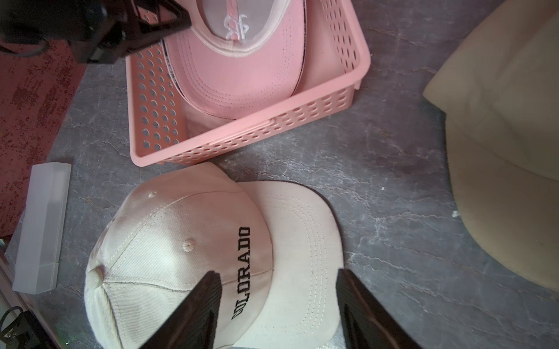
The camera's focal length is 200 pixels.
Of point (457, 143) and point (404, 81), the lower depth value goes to point (457, 143).
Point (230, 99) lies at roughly 26.7 cm from the camera.
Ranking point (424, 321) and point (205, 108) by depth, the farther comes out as point (205, 108).
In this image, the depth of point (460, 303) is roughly 18.1 cm.
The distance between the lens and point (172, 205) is 17.1 cm.
